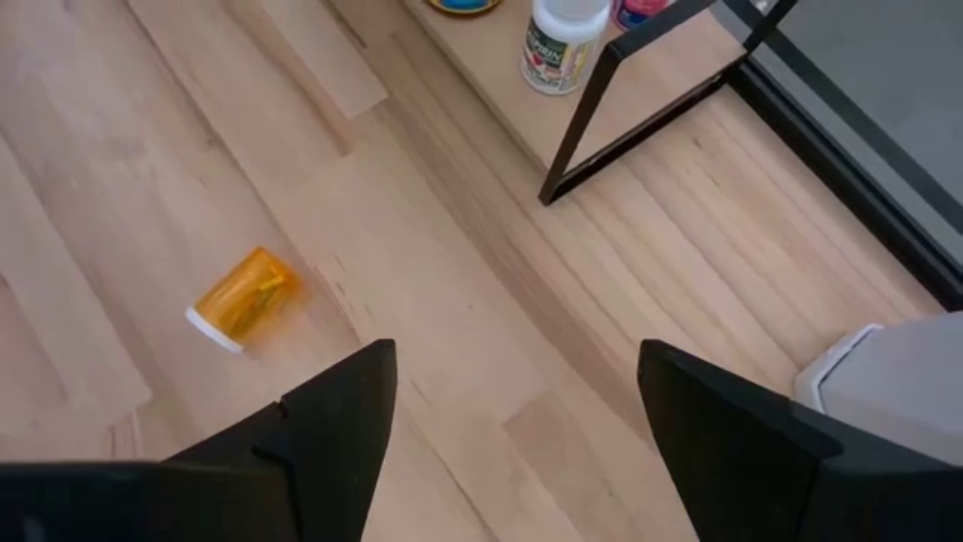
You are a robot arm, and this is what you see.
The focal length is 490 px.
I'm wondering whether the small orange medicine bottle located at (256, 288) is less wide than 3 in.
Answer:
Yes
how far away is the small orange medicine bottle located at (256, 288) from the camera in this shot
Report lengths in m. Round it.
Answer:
0.34
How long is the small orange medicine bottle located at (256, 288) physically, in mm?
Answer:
69
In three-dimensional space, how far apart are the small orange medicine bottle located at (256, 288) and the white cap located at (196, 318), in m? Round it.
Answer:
0.04
